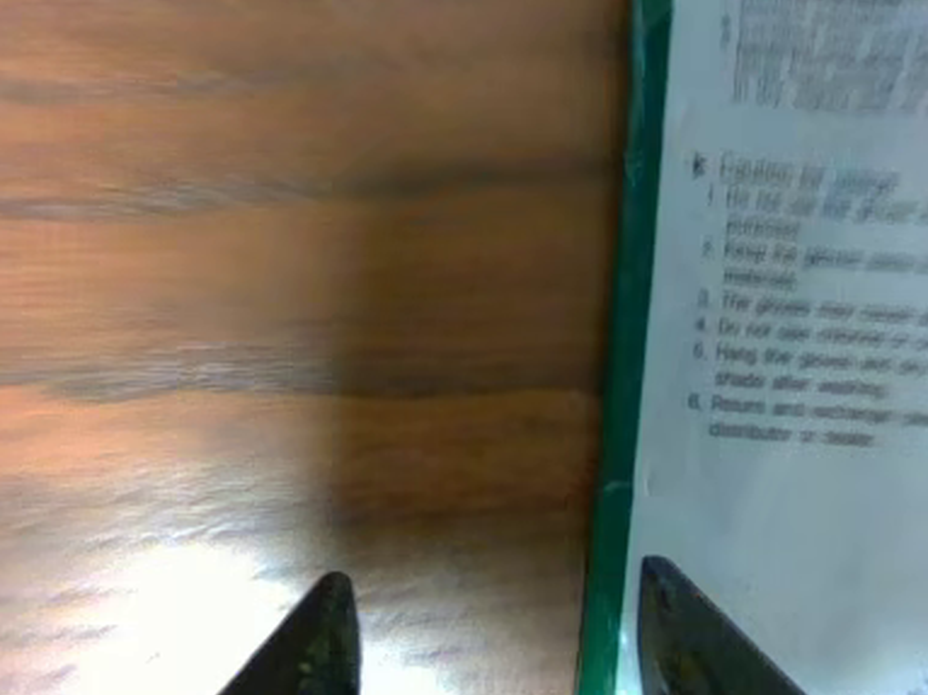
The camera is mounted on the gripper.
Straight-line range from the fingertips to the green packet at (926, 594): 62 millimetres.
